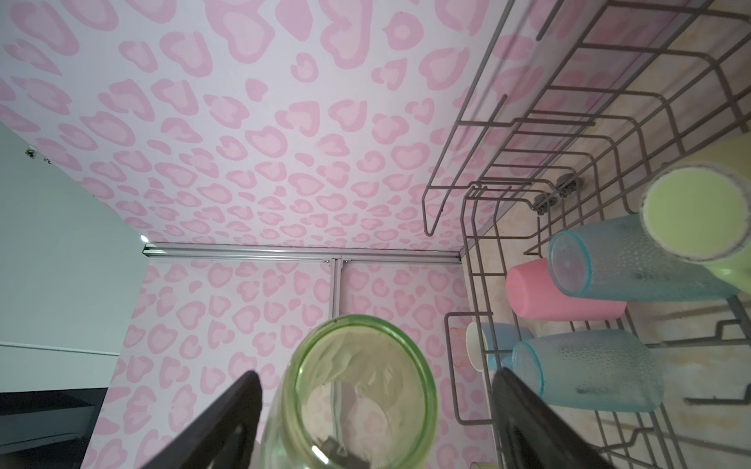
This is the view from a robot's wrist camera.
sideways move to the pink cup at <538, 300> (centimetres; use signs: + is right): 20
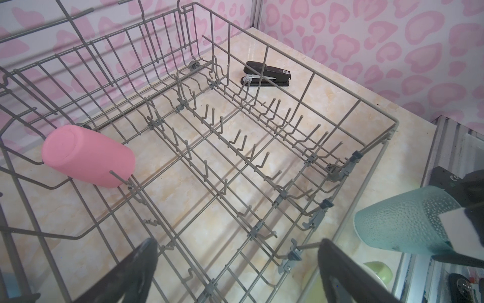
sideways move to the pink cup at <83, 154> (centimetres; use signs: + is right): -21
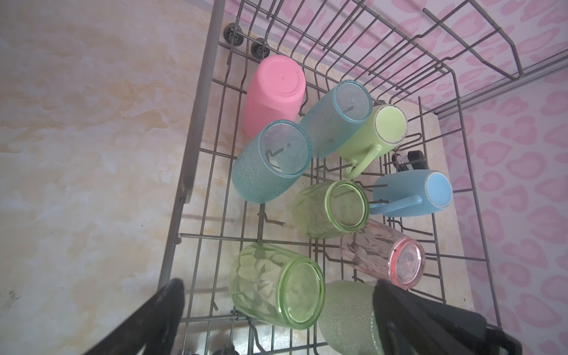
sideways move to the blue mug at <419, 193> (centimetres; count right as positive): 23
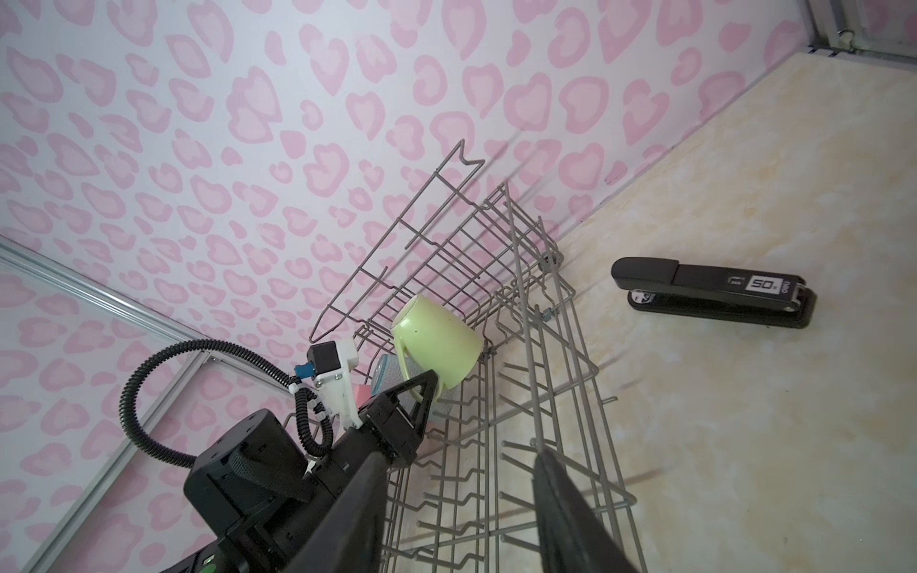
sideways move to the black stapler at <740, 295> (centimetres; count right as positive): 24
